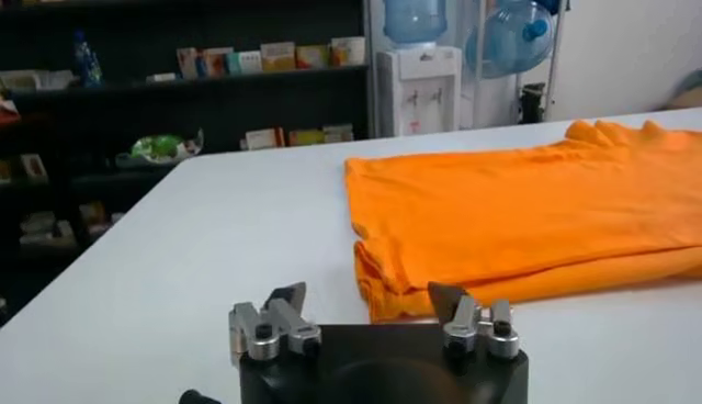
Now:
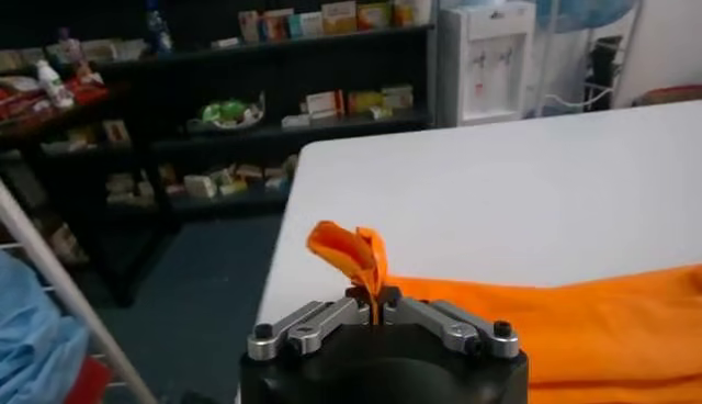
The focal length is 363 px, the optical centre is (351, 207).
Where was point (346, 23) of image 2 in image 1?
[284, 62]
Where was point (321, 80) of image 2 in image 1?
[262, 118]
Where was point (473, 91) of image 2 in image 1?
[408, 129]
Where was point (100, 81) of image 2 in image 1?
[12, 109]
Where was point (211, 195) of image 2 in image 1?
hidden
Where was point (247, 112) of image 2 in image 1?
[180, 146]
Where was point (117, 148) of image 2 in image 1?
[36, 184]
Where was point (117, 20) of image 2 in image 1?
[45, 51]
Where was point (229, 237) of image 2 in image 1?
hidden
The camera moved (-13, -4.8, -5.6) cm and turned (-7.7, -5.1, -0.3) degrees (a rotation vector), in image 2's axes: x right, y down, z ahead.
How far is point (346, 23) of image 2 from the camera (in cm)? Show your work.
Same point in image 1: (284, 62)
Lens distortion: small
Corrected for the turn = (284, 62) rotated by (7.7, 5.1, 0.3) degrees = (315, 4)
Disparity in x = 315 - 346 = -31 px
Pixels from centre = 315 - 351 = -36 px
Depth = (focal length · move right - pixels from centre · move ahead) / disparity = (363 · (-13) - (-36) · (-5.6)) / (-31) = (-4719 - 201.6) / (-31) = -4920.6 / (-31) = 158.7 cm
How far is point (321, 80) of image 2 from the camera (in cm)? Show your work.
Same point in image 1: (262, 118)
Lens distortion: small
Corrected for the turn = (262, 118) rotated by (7.7, 5.1, 0.3) degrees = (293, 66)
Disparity in x = 293 - 321 = -28 px
Pixels from centre = 293 - 351 = -58 px
Depth = (focal length · move right - pixels from centre · move ahead) / disparity = (363 · (-13) - (-58) · (-5.6)) / (-28) = (-4719 - 324.8) / (-28) = -5043.8 / (-28) = 180.1 cm
